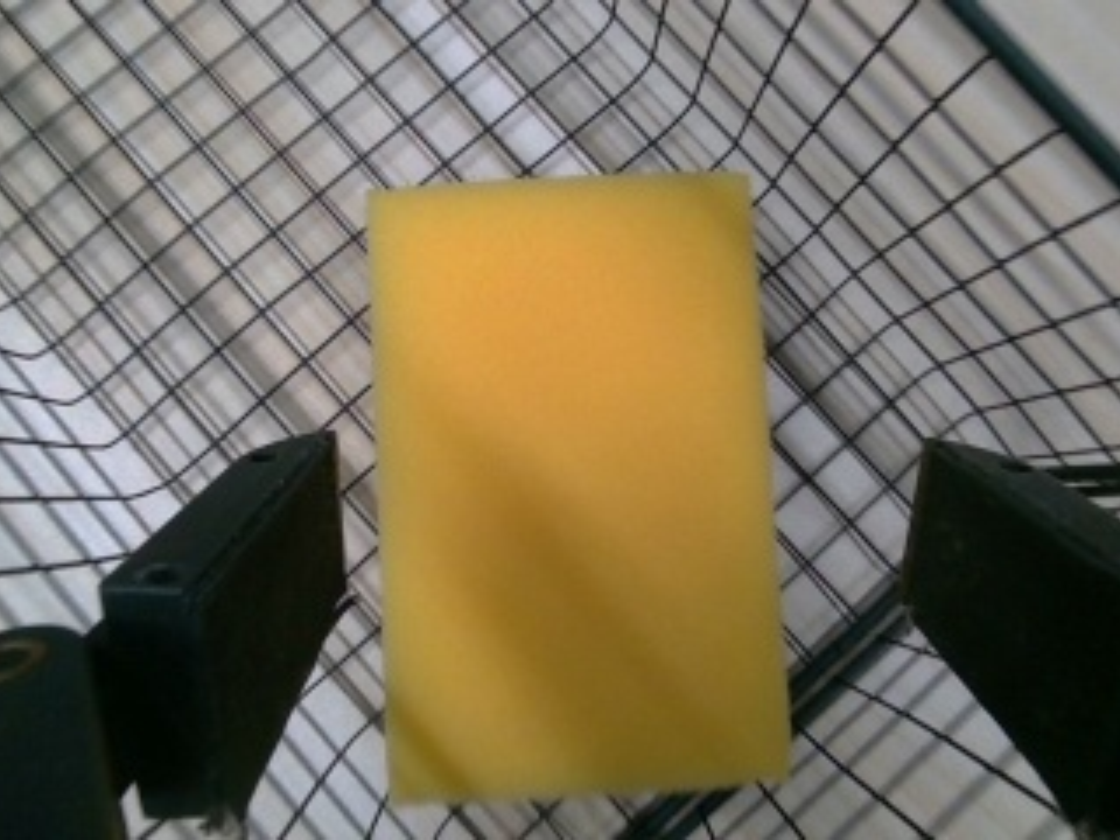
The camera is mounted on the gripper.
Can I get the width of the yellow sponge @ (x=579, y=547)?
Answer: About 6.7 cm.
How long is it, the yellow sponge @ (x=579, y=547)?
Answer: 10.5 cm, roughly.
